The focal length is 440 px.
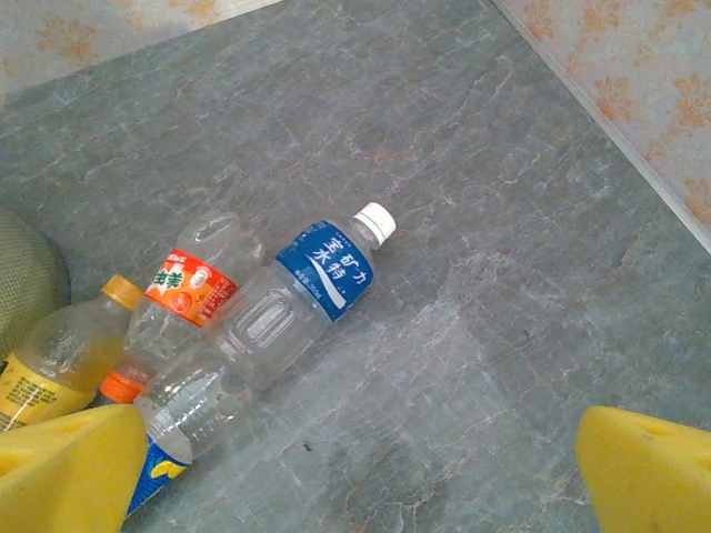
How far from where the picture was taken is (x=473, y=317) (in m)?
0.344

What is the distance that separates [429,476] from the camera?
30.0 cm

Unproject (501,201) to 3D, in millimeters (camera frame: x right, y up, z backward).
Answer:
(126, 54, -385)

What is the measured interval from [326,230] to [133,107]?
297mm

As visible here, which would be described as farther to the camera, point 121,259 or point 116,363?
point 121,259

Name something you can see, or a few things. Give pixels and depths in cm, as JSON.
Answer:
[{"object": "blue-labelled bottle", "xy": [322, 272], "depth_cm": 30.2}, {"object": "orange-labelled bottle", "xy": [189, 290], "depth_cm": 30.7}]

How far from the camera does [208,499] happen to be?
303 millimetres

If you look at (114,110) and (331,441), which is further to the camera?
(114,110)

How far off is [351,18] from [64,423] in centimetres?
51.9

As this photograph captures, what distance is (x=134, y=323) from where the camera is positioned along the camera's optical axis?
303mm

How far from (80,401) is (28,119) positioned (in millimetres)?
337

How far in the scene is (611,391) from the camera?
0.315 m

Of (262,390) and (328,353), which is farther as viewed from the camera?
(328,353)

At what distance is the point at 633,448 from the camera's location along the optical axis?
76 mm

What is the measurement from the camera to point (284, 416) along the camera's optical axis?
0.322m

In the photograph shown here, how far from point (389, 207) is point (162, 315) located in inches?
8.07

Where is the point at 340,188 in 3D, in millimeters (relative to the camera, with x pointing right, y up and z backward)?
(-18, 69, -401)

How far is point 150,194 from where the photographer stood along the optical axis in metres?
0.411
